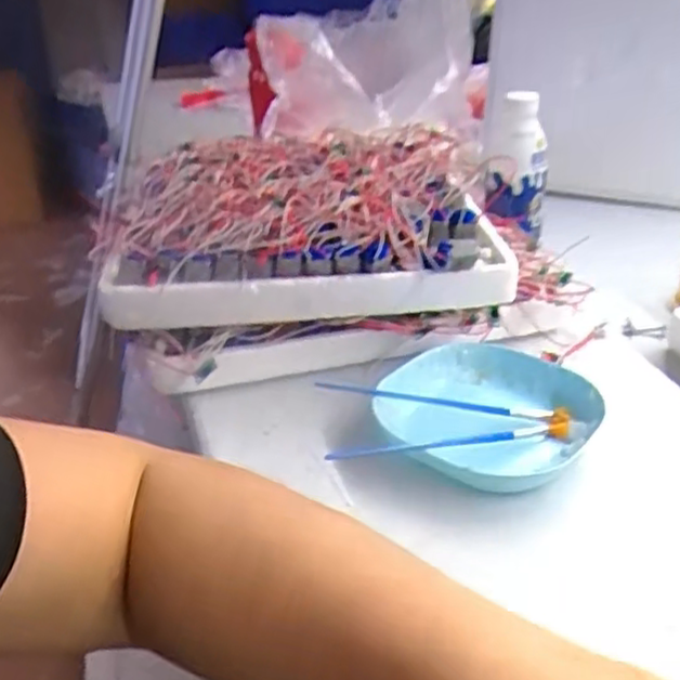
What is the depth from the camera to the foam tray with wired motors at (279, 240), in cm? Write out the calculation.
Edges: (96, 285), (517, 261)
Real size parallel to the image plane ≈ 35.9 cm
Apparent size = √((517 − 96)² + (285 − 261)²) = 422 px
Focal length ≈ 760 px
Distance from the camera = focal length × real size ÷ apparent size = 760 × 35.9 ÷ 422 = 64.7 cm
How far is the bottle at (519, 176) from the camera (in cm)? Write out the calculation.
Edges: (531, 91), (531, 243)
Real size parallel to the image plane ≈ 15.2 cm
Apparent size = 243 − 91 = 152 px
Distance from the camera = focal length × real size ÷ apparent size = 760 × 15.2 ÷ 152 = 76.0 cm
